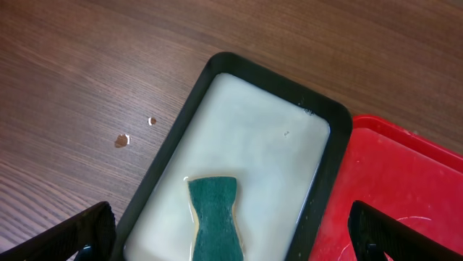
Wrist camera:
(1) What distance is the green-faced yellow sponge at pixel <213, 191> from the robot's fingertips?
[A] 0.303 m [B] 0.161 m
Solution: B
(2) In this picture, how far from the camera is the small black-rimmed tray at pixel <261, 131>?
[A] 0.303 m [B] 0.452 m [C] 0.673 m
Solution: A
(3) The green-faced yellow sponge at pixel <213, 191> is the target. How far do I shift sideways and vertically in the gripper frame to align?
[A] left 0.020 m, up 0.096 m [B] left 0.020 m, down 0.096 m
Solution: B
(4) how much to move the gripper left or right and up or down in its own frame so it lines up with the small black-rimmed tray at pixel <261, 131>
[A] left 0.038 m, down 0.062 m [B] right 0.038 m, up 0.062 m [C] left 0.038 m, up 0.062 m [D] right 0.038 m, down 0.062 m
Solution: D
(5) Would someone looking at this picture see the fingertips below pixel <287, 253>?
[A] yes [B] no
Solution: B
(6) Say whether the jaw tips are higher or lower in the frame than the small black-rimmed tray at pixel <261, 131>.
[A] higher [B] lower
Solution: B
